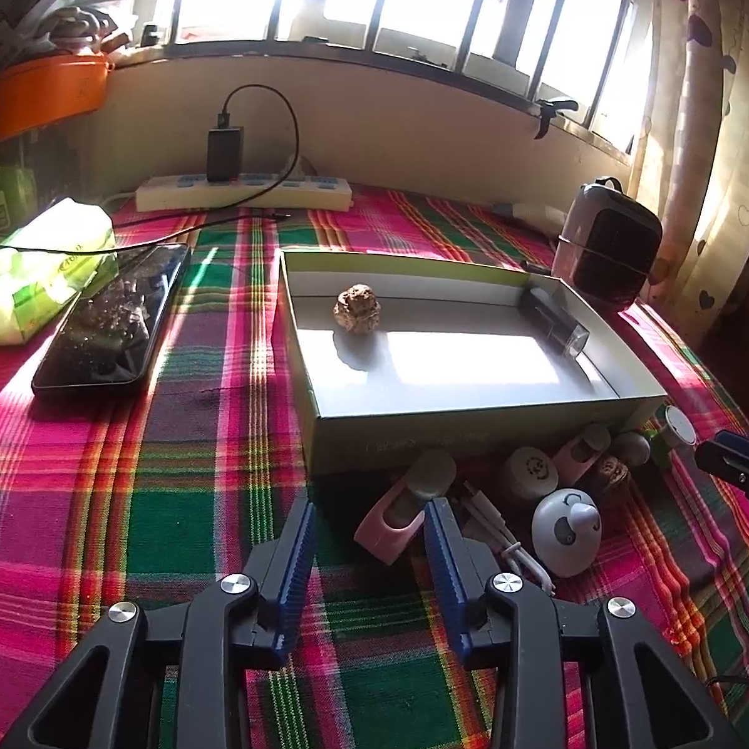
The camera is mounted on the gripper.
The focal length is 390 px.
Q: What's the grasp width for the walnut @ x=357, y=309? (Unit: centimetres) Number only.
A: 2.7
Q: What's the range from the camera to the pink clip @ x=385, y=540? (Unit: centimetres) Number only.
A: 13.1
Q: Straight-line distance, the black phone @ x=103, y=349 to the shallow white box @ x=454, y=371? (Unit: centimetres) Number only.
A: 20.6
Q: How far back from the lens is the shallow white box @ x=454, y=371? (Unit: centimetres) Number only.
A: 22.9
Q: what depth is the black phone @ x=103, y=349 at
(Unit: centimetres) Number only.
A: 17.5
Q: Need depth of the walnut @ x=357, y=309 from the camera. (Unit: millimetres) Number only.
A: 216
